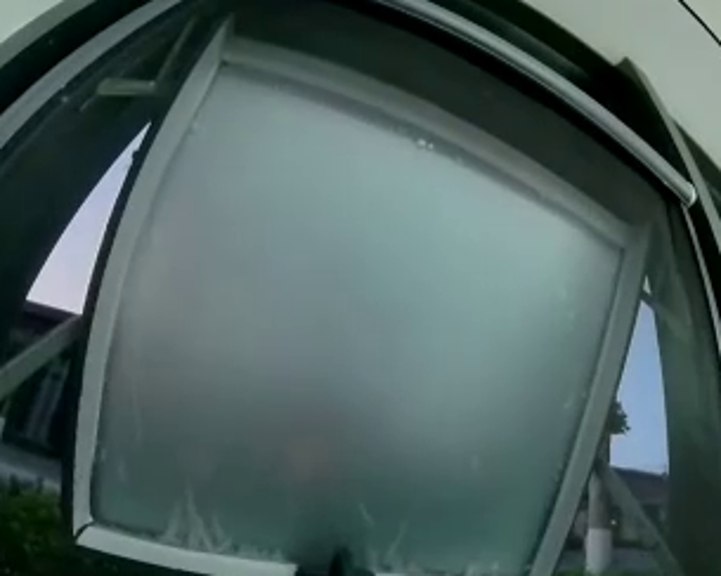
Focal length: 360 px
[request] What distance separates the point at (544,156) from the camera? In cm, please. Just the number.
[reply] 57.5
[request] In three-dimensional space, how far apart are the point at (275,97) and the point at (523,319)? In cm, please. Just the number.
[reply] 50.5
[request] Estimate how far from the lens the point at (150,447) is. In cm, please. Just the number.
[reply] 44.3
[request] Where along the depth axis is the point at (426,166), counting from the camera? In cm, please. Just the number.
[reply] 55.6
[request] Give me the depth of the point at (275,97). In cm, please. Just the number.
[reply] 54.3
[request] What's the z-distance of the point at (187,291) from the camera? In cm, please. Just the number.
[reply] 48.6
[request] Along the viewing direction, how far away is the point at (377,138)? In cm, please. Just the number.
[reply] 55.2
